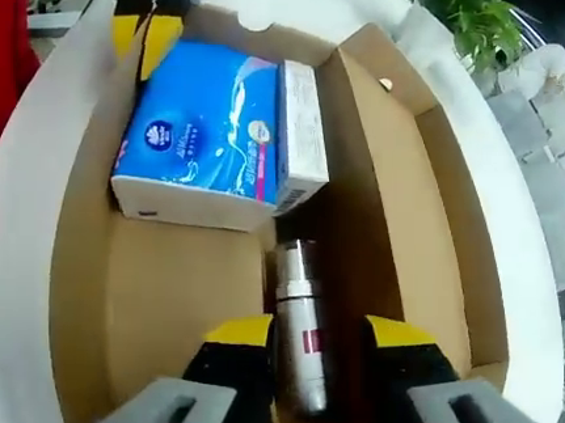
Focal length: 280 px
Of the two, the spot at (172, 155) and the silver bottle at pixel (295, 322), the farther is the silver bottle at pixel (295, 322).
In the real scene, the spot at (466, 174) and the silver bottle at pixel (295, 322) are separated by 22.4 cm, point to point.
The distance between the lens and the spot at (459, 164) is 24.5 cm.
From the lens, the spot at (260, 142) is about 16.5 cm away.
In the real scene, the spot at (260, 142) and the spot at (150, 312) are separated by 12.8 cm, point to point.
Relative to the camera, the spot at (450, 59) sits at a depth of 82.4 cm.
